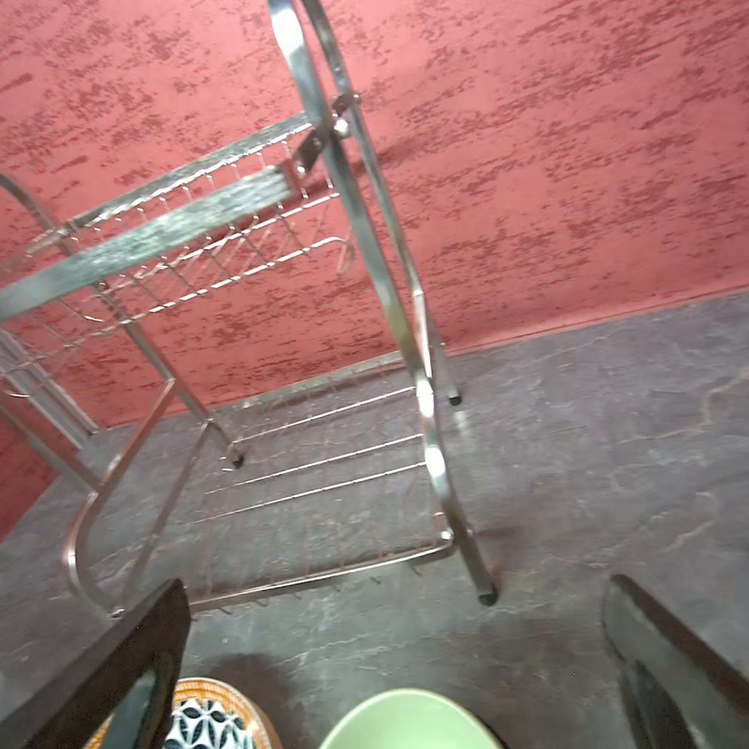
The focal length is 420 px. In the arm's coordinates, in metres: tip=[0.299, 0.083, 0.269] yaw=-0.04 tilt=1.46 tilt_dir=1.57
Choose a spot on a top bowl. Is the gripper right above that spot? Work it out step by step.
Top bowl: pixel (409, 719)
Where the gripper would land: below the picture
Offset right in the picture ~ -0.045 m
Offset up in the picture ~ 0.035 m
Picture right, in the arm's axes = (cos(yaw), sin(yaw)) = (cos(-0.04), sin(-0.04)) = (0.999, -0.040)
Picture up, in the arm's axes = (-sin(yaw), cos(yaw)) = (0.040, 0.999)
Move = offset right * picture right + offset up * picture up = -0.045 * (0.999, -0.040) + 0.035 * (0.040, 0.999) = (-0.044, 0.037) m
Target = tip + move = (0.299, 0.083) + (-0.044, 0.037) = (0.255, 0.120) m
Length of the move = sqrt((-0.044)**2 + 0.037**2) = 0.057 m
Lined up (within 0.02 m)? 0.057 >= 0.02, so no
